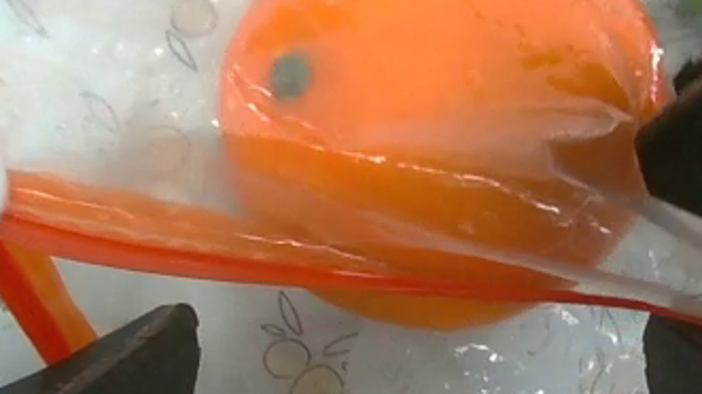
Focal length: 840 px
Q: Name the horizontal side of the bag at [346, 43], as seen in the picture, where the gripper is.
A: right
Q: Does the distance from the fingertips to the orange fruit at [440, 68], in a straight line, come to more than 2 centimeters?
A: yes
